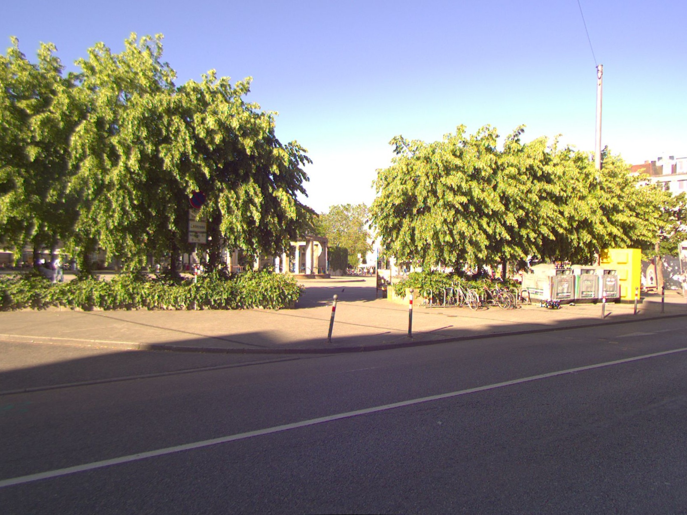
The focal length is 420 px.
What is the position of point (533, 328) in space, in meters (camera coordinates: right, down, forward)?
(5.06, 1.81, 11.15)

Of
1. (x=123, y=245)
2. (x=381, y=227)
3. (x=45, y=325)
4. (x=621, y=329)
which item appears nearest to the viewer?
(x=45, y=325)

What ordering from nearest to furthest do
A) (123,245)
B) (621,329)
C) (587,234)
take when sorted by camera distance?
(621,329) < (123,245) < (587,234)

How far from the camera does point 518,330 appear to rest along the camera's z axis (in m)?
10.8

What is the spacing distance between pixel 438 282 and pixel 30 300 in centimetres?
1312

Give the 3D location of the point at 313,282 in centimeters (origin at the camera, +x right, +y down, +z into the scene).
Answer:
(-194, 153, 2714)

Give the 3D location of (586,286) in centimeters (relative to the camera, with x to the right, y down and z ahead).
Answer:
(1033, 117, 1774)

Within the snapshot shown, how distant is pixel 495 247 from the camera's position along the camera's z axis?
19698 millimetres

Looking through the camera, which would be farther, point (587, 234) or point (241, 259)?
point (587, 234)

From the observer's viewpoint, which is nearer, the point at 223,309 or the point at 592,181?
the point at 223,309

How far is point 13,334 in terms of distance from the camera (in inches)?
344

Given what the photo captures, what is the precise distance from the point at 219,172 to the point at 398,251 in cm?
719

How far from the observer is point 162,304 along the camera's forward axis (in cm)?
1346

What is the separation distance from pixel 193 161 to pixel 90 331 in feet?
19.2

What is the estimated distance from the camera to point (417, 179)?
16373mm

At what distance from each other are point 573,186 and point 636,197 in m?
4.80

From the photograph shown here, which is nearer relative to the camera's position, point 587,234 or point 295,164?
point 295,164

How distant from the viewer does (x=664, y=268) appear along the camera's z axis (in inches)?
1434

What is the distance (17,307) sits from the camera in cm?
1243

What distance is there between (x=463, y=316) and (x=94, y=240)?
443 inches

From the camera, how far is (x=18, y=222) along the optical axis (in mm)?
14199

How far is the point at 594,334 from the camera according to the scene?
9984 millimetres

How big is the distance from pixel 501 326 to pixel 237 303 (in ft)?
27.0
